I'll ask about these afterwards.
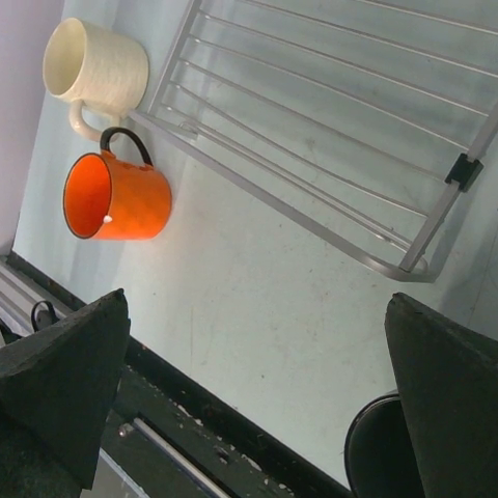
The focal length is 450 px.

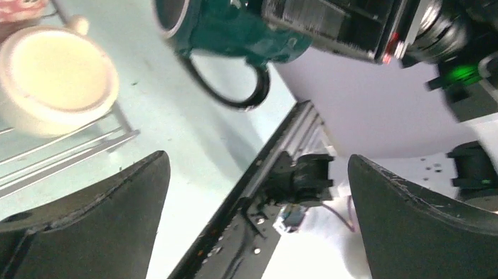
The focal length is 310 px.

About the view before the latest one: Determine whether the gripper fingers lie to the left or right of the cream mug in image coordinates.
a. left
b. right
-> b
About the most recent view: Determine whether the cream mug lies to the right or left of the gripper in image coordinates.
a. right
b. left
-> b
